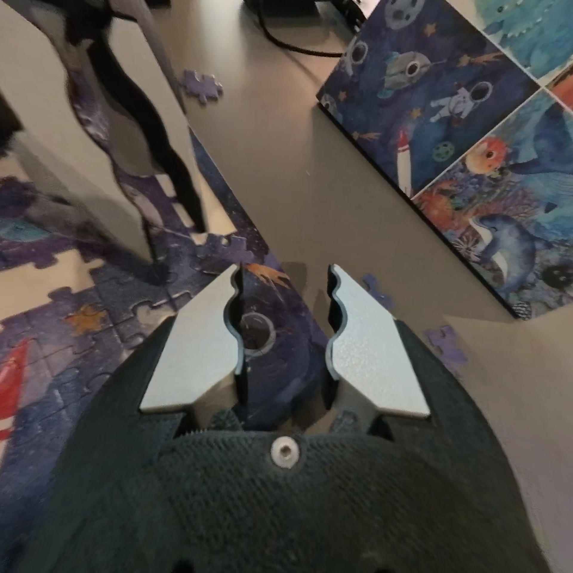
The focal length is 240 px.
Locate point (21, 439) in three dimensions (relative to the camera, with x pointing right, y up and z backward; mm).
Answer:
(-118, -68, -107)

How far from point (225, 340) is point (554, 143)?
0.275 metres

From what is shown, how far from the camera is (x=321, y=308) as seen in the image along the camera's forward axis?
17.3 cm

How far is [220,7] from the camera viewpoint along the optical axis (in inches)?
10.84

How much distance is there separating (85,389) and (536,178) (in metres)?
0.336

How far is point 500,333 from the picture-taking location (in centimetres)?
21.1

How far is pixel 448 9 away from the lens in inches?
7.47

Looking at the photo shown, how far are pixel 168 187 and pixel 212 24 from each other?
229 mm

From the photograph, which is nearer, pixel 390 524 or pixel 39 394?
pixel 390 524

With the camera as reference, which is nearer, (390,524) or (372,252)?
(390,524)

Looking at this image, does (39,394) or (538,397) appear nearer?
(39,394)

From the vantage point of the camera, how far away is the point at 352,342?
81mm

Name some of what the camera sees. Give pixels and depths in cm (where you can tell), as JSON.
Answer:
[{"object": "orange comet", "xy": [269, 274], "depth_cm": 17.1}, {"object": "black cable", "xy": [294, 49]}]

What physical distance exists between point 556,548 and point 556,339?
6.36 inches

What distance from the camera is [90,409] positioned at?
0.200 feet

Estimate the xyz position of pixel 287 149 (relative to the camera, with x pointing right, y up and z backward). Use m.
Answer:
(0.001, 0.127, -0.223)

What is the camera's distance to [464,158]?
209 millimetres

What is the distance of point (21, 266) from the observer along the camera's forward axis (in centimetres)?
13.1
